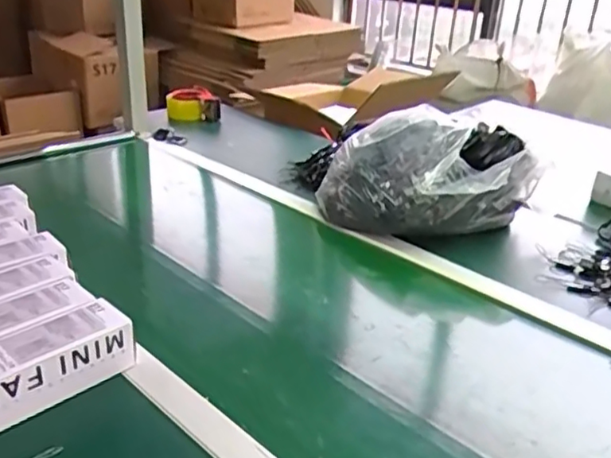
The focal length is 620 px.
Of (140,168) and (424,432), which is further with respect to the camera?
(140,168)

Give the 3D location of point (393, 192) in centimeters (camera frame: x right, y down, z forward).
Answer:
(13.6, -5.6, 96.2)

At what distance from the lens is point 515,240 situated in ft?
3.51

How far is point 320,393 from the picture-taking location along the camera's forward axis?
0.64 m

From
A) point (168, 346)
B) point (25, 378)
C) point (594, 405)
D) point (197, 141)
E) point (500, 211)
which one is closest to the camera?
point (25, 378)

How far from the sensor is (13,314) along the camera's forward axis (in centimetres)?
65.2

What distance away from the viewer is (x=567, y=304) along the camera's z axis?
85.9 centimetres

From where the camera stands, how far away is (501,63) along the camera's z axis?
2.73 metres

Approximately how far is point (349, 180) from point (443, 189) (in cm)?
15.8

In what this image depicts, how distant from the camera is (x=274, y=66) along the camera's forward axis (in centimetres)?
273.0

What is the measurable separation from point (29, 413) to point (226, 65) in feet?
7.20

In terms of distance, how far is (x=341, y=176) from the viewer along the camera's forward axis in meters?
1.03

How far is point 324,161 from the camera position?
117.5cm

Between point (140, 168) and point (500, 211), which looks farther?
point (140, 168)

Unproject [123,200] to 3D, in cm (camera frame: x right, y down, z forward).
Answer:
(-44.8, -7.0, 153.5)

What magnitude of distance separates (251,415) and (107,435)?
15.0 cm

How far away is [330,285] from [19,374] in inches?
24.51

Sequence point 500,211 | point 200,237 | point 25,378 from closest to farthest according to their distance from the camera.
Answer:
point 25,378
point 500,211
point 200,237

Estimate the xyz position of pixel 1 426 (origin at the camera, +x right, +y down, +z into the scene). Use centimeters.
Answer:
(-28.6, 18.6, 58.6)

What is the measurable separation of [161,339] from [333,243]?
352mm

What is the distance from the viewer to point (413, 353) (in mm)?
722

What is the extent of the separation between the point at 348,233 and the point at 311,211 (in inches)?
5.92

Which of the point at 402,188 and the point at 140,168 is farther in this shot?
the point at 140,168
